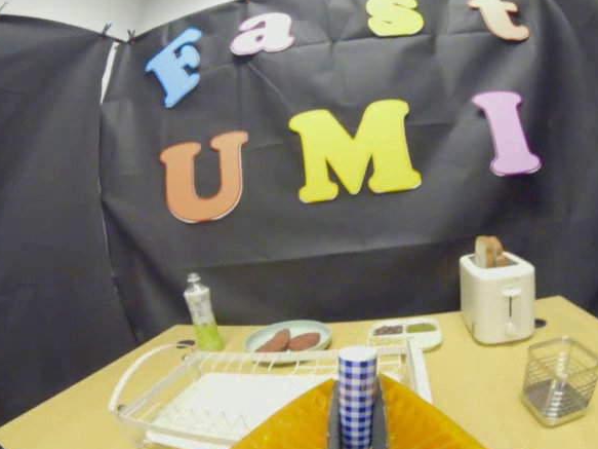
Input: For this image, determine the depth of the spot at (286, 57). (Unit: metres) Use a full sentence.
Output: The range from the camera to the spot at (286, 57) is 0.944 metres.
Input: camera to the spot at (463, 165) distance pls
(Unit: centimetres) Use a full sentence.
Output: The spot at (463, 165) has a depth from the camera of 81.8 centimetres.
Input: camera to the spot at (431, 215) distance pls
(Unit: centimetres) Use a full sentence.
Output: The estimated depth of the spot at (431, 215) from the camera is 84.2 centimetres.
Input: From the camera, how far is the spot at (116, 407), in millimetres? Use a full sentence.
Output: The spot at (116, 407) has a depth from the camera of 333 millimetres.
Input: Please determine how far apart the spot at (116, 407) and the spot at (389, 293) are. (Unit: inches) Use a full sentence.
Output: As the crow flies, the spot at (116, 407) to the spot at (389, 293) is 29.4 inches.
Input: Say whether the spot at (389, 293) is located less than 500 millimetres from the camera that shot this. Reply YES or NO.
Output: NO.
